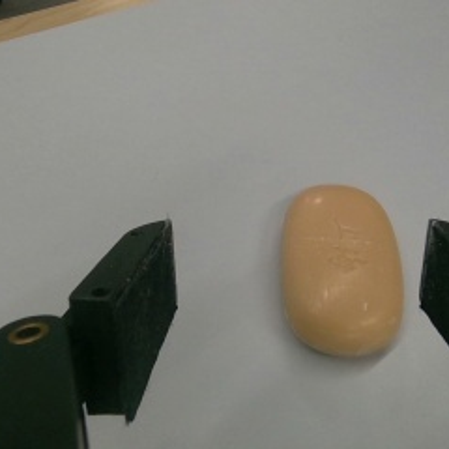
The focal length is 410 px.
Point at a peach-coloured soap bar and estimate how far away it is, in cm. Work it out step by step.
Location: (345, 272)
Edge pixels: (281, 272), (401, 272)
Size in the image = 401 - 281 = 120 px
Real size ≈ 5.6 cm
Depth = focal length * real size / size in the image = 410 * 5.6 / 120 = 19.1 cm
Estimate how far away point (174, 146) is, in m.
0.260
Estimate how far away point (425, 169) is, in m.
0.259
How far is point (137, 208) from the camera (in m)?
0.230
